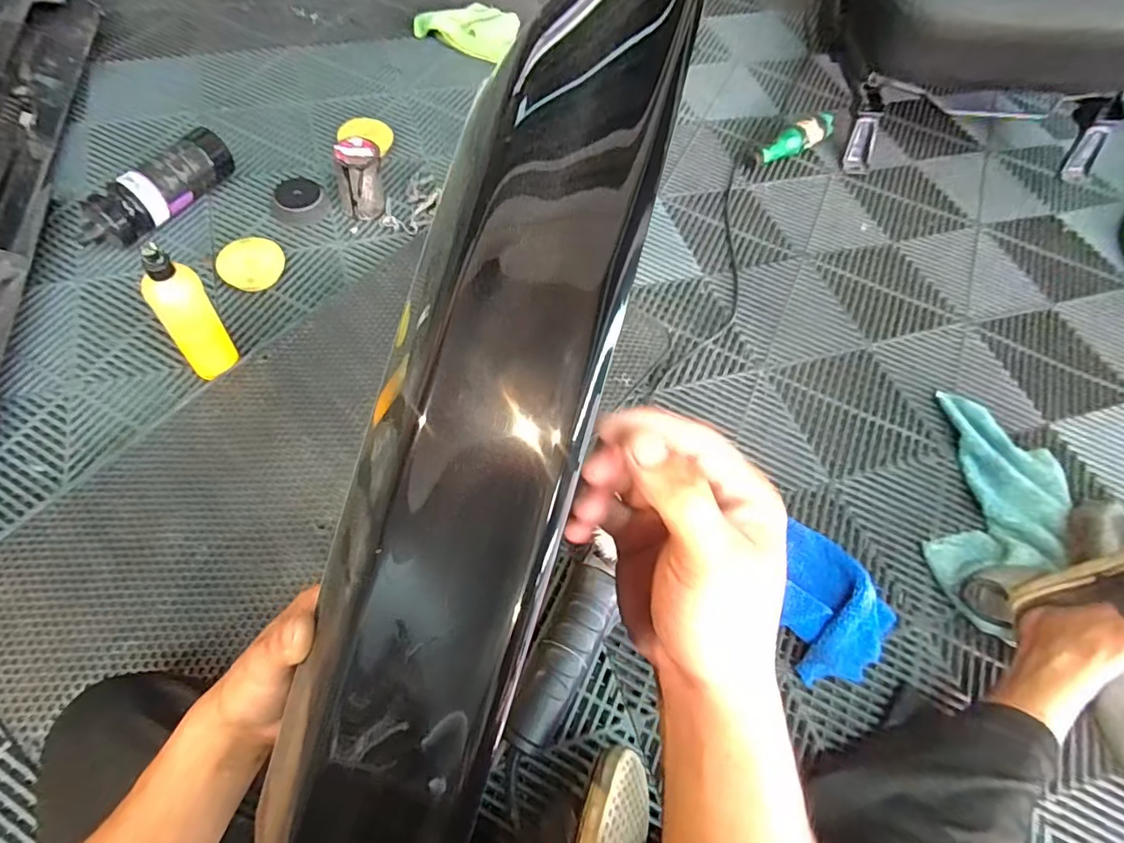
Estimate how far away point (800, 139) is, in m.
1.052
